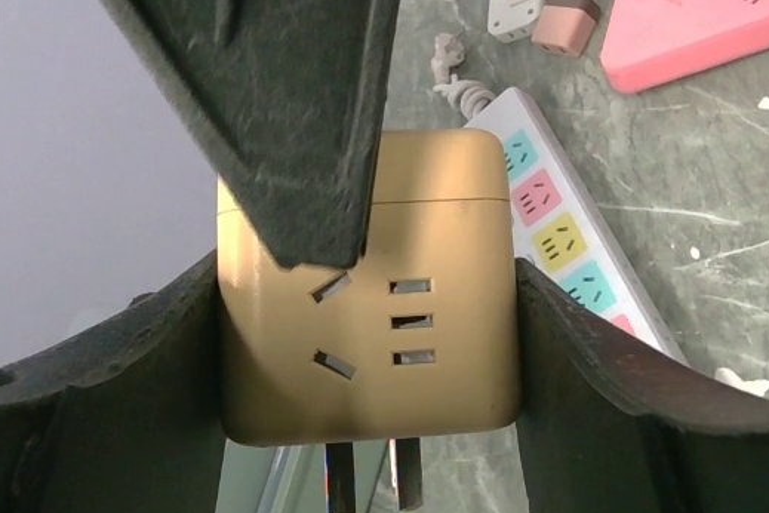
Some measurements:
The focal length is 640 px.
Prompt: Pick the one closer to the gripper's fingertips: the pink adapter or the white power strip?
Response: The white power strip.

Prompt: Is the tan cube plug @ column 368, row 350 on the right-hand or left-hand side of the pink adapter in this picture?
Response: Left.

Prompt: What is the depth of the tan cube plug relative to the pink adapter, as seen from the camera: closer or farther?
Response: Closer.

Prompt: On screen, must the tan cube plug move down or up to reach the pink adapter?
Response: Up.

